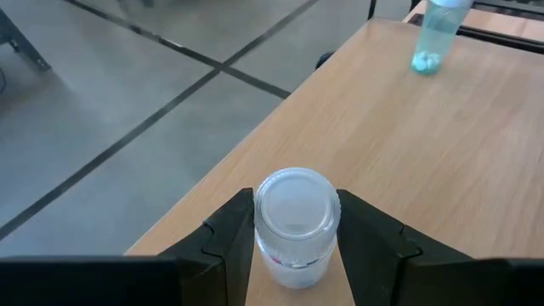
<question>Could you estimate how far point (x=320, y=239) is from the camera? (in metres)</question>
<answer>0.10</answer>
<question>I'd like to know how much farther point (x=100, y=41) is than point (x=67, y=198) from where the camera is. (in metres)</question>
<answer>1.02</answer>
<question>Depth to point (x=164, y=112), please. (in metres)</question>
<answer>1.75</answer>
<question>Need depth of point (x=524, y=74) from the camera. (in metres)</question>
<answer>0.21</answer>
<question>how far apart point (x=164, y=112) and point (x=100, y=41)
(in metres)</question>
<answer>1.32</answer>
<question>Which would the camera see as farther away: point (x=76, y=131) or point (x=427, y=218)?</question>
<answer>point (x=76, y=131)</answer>
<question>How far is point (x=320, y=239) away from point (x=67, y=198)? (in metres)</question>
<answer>1.72</answer>
